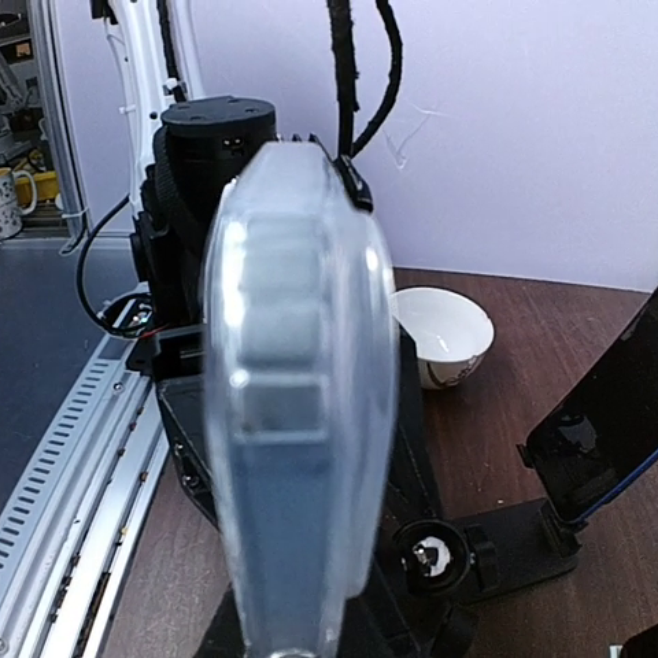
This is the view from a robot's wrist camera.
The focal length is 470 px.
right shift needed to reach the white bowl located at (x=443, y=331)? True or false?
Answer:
true
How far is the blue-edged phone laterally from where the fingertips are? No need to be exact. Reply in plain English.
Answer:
19 cm to the right or so.
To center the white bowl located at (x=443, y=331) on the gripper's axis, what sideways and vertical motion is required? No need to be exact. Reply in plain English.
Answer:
The gripper should go 16 cm to the right and 11 cm down.
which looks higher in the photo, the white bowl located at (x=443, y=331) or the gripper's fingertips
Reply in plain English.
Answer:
In the photo, the white bowl located at (x=443, y=331) appears higher than the gripper's fingertips.
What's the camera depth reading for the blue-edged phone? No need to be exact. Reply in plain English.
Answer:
The camera is 21 cm from the blue-edged phone.
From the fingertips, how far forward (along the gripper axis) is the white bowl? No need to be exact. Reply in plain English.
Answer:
37 cm from the fingertips.
